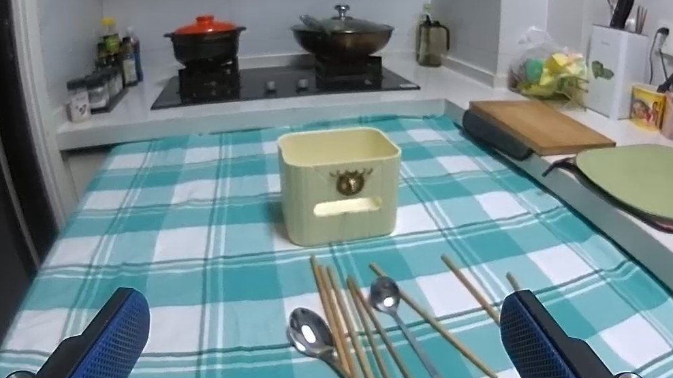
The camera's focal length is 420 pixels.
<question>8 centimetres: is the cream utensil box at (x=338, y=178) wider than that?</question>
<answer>Yep</answer>
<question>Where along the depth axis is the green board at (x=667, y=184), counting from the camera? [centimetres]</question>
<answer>56.2 centimetres</answer>
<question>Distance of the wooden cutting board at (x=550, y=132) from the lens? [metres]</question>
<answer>0.775 metres</answer>
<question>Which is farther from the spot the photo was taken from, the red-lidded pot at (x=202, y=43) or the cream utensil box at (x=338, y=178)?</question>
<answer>The red-lidded pot</answer>
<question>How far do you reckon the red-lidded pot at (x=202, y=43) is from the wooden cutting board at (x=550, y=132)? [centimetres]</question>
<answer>93.3 centimetres</answer>
